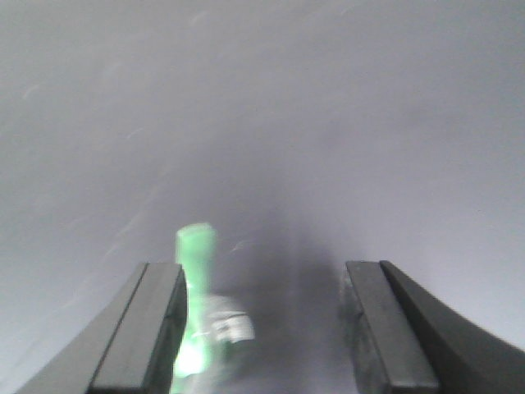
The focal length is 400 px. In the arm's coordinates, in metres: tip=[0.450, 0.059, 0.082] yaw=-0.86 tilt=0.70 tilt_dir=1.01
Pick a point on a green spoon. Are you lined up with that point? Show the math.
Green spoon: pixel (195, 255)
Where the gripper would land, going straight down: (300, 294)
Offset right in the image ≈ -0.058 m
Offset up in the image ≈ 0.021 m
Image right, in the arm's axes = (cos(yaw), sin(yaw)) = (cos(-0.86), sin(-0.86)) = (0.652, -0.758)
Image up, in the arm's axes = (-sin(yaw), cos(yaw)) = (0.758, 0.652)
Move = offset right × image right + offset up × image up = -0.058 × (0.652, -0.758) + 0.021 × (0.758, 0.652) = (-0.022, 0.058) m
Target = tip + move = (0.450, 0.059) + (-0.022, 0.058) = (0.428, 0.117) m
Length of the move = √((-0.022)² + 0.058²) = 0.062 m
Lined up (within 0.02 m)? 0.062 ≥ 0.02, so no
